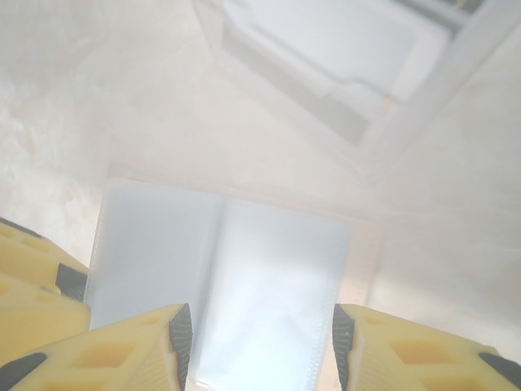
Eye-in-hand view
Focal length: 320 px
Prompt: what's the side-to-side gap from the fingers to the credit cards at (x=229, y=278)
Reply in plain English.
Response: Close to 1.6 centimeters to the left.

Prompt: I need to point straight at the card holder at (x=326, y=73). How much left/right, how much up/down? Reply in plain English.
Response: 2.4 centimeters to the right and 6.2 centimeters up in the tool frame.

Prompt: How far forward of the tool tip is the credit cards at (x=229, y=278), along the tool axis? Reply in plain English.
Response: Looks like 5.6 centimeters.

